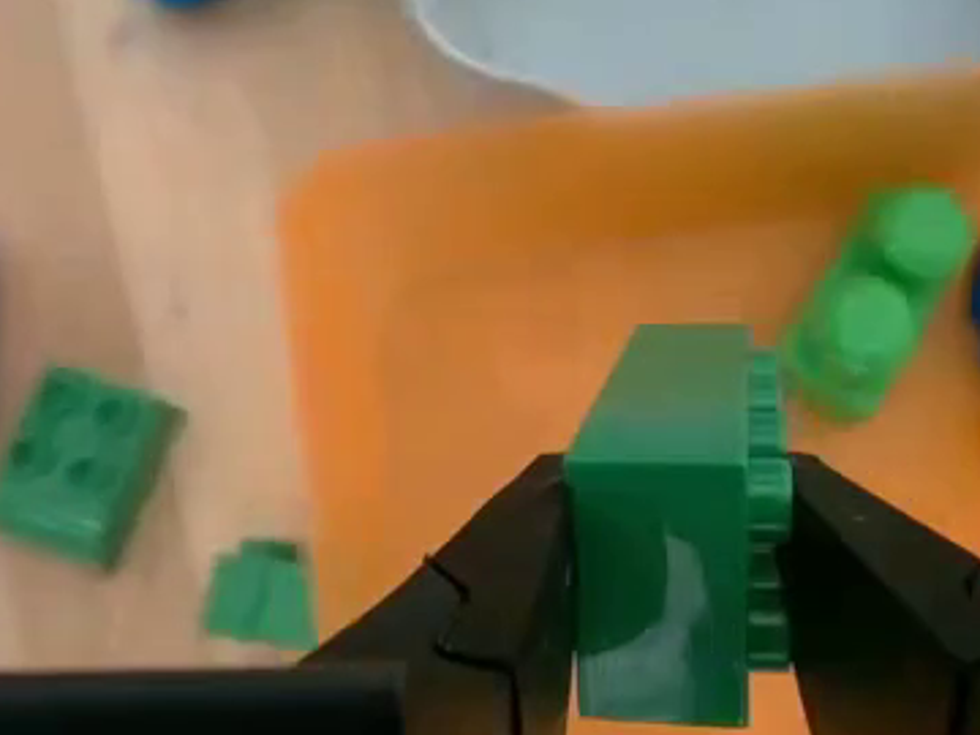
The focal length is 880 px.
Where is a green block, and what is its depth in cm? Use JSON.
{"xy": [74, 480], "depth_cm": 22.1}
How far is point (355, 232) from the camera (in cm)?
21.7
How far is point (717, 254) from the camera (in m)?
0.27
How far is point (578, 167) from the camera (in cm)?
22.2
